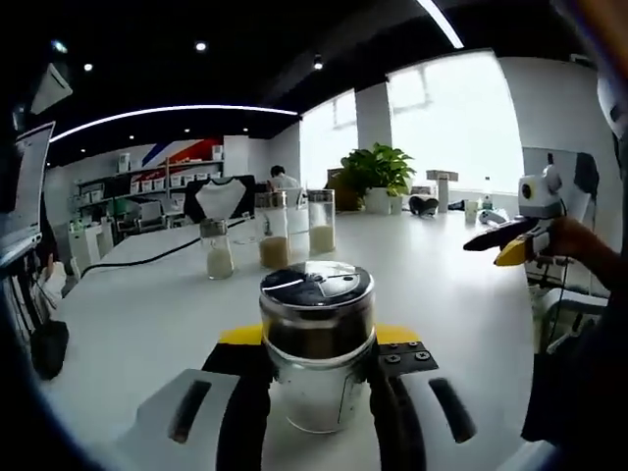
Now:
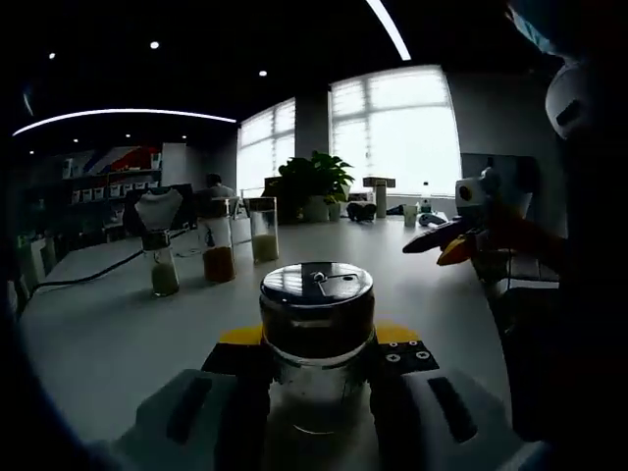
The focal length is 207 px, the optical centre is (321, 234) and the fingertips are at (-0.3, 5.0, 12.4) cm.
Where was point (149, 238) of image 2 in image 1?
[207, 227]
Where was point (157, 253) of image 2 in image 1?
[214, 240]
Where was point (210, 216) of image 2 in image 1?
[267, 207]
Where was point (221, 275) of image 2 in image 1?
[276, 262]
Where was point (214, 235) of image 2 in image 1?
[271, 224]
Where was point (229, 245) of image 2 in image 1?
[285, 235]
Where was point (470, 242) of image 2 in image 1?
[528, 244]
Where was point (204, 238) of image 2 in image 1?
[262, 228]
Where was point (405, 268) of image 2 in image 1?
[459, 266]
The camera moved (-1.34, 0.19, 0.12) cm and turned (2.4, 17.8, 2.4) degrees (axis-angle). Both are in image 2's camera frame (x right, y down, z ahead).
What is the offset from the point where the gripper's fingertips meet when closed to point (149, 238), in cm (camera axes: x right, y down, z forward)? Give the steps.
Same point in image 1: (207, 227)
Lens distortion: too large to triangulate
Estimated depth ~ 20.2 cm
Right of the camera ~ -22.6 cm
Down from the camera ~ 0.6 cm
From the fingertips = (right, down, depth) - fingertips = (-22.6, 0.6, 20.2) - (-0.3, 5.0, 12.4) = (-22.3, -4.4, 7.8) cm
Between the fingers? no
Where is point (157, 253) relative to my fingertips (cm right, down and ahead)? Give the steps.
Same point in image 1: (214, 240)
Lens distortion: too large to triangulate
Estimated depth ~ 20.9 cm
Right of the camera ~ -21.7 cm
Down from the camera ~ 2.6 cm
From the fingertips = (right, down, depth) - fingertips = (-21.7, 2.6, 20.9) - (-0.3, 5.0, 12.4) = (-21.4, -2.4, 8.5) cm
Between the fingers? no
